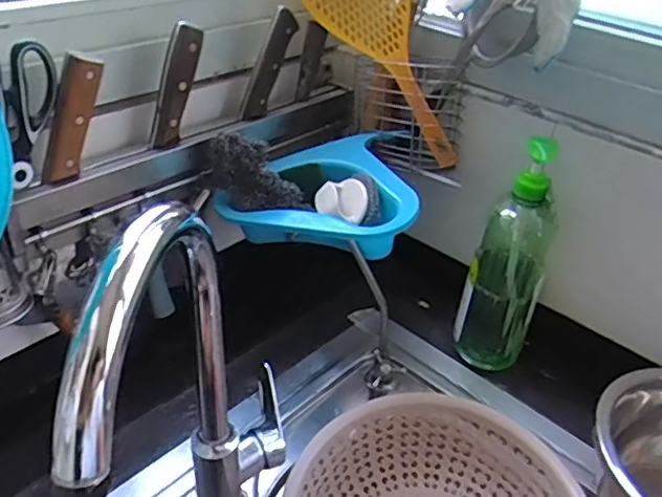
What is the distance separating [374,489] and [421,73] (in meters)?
0.512

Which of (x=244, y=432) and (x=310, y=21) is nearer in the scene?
(x=244, y=432)

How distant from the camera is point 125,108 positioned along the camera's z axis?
650 mm

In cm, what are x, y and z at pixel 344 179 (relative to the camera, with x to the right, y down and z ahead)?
(1.5, -8.1, 70.2)

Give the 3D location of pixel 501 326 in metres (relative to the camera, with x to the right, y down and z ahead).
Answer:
(0.234, 0.107, 0.817)

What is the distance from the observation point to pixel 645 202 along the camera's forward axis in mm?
722

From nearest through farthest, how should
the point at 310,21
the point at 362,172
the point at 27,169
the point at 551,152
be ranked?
the point at 27,169, the point at 551,152, the point at 362,172, the point at 310,21

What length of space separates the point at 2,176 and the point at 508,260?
0.565 meters

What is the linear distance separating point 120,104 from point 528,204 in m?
0.474

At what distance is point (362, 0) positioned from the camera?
78.6 cm

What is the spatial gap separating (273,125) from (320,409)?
1.379 ft

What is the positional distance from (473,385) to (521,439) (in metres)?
0.106

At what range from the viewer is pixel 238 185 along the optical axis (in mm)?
677

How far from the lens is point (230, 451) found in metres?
0.515

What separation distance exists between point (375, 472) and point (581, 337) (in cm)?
33.1

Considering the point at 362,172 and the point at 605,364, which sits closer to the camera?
the point at 362,172

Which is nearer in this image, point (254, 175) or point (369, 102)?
point (254, 175)

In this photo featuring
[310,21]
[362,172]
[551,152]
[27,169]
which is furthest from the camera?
[310,21]

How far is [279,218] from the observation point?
2.199 feet

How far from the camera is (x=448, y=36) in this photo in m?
0.816

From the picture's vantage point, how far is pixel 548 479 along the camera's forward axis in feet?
2.126

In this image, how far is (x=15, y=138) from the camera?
52.3 centimetres

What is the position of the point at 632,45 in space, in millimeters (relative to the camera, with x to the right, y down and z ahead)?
(348, -234, 686)
